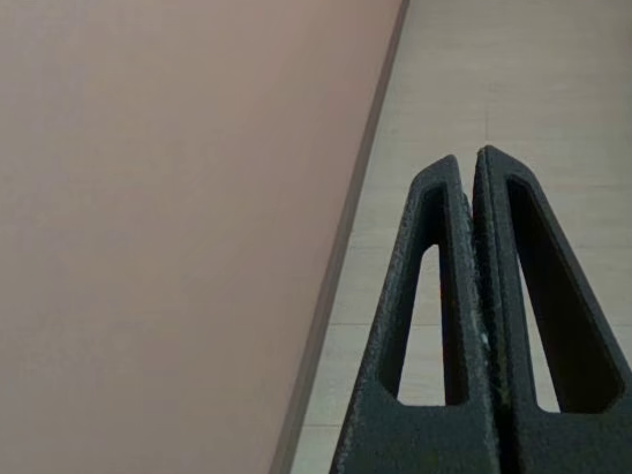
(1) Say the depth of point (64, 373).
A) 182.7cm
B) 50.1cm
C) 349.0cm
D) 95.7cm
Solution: B
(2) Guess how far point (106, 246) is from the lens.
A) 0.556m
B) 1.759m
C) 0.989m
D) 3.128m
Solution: A
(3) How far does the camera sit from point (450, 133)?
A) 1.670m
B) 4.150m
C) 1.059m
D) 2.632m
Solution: A
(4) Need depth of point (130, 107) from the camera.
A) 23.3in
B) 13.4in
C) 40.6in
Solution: A
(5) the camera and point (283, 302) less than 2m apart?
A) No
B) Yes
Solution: B
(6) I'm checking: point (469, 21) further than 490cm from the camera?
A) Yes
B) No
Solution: B
